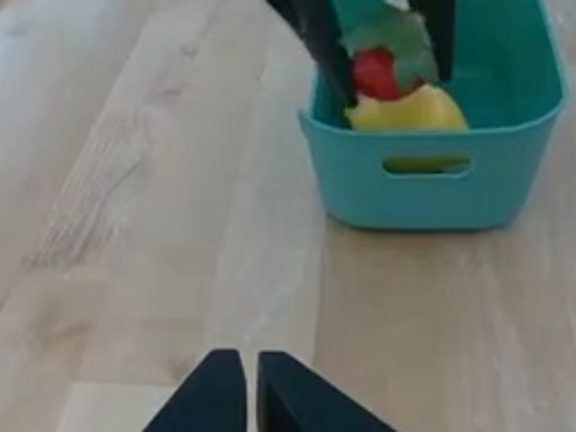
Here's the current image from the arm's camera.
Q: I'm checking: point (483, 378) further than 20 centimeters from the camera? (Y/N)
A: Y.
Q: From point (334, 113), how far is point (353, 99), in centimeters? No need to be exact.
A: 5 centimeters.
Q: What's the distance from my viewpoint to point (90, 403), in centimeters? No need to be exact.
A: 28 centimeters.
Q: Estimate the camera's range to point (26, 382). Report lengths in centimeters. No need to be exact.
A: 29 centimeters.
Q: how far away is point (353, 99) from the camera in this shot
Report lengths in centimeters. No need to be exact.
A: 30 centimeters.
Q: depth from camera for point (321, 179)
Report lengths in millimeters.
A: 334 millimeters.
